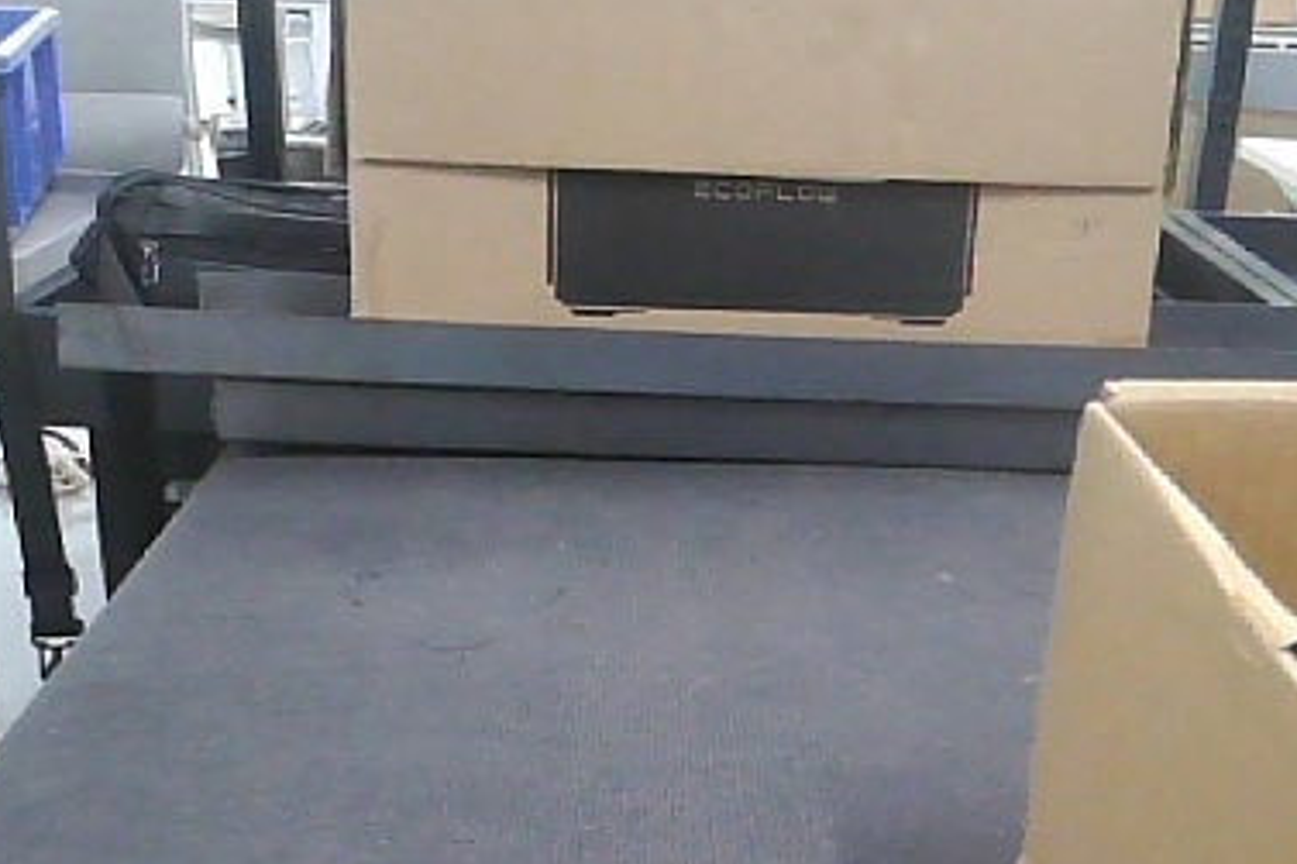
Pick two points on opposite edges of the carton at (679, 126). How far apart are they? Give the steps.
Real span ≈ 45.2 cm
Endpoints: (345, 114), (1171, 144)
Span in pixels = √((1171 - 345)² + (144 - 114)²) = 827 px
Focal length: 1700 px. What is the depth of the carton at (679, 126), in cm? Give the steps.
Depth = focal length × real span / span in pixels = 1700 × 45.2 / 827 = 92.9 cm
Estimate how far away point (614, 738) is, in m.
0.696
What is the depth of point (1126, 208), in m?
0.961
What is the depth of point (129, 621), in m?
0.792
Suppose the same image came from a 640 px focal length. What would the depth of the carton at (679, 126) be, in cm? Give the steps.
Depth = focal length × real span / span in pixels = 640 × 45.2 / 827 = 35.0 cm
